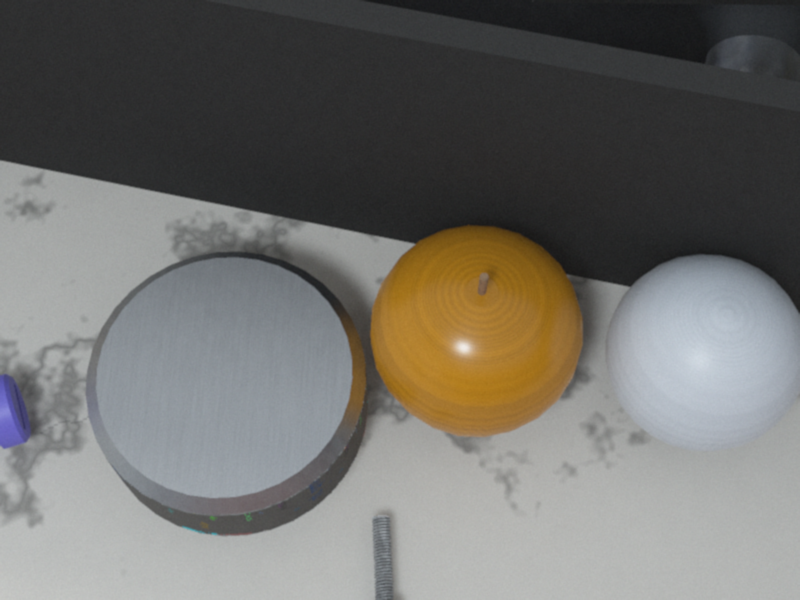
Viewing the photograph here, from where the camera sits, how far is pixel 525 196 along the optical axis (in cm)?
39.5

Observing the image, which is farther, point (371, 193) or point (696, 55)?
point (696, 55)

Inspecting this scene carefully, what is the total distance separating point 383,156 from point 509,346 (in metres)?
0.072

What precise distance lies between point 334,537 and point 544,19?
207 millimetres

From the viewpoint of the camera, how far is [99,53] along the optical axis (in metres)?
0.374

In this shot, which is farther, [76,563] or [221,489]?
[76,563]

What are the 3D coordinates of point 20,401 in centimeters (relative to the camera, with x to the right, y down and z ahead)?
(-12.1, 3.2, 41.1)

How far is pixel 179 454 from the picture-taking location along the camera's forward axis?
37.6 cm

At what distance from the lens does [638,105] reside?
33.7 centimetres

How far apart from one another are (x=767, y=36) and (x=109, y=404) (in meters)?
0.232

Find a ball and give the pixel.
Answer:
(705,352)

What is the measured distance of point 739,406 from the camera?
0.368 metres

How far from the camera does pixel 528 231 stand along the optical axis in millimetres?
416

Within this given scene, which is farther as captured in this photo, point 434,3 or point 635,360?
point 434,3

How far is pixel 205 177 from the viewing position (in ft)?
1.416

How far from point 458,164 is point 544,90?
52 mm

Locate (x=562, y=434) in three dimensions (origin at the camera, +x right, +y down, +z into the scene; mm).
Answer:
(53, 43, 415)

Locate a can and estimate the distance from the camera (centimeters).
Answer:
(229, 392), 38.4 centimeters

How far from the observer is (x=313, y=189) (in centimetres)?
42.2
